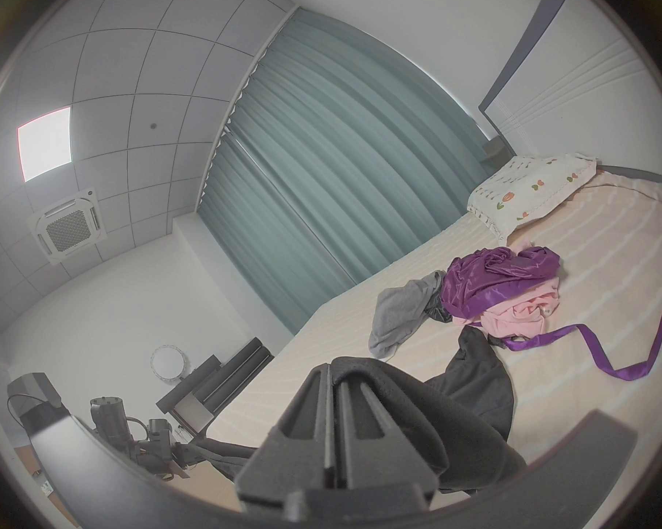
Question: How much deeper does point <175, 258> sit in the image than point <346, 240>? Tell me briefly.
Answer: 79 cm.

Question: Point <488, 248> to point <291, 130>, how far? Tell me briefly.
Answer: Around 185 cm.

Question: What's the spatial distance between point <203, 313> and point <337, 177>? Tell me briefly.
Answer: It's about 271 cm.

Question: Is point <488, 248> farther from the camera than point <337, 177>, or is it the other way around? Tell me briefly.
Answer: Point <337, 177> is farther.

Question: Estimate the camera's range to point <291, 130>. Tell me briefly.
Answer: Roughly 156 cm.

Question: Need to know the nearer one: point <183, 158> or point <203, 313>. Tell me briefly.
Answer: Closer: point <183, 158>

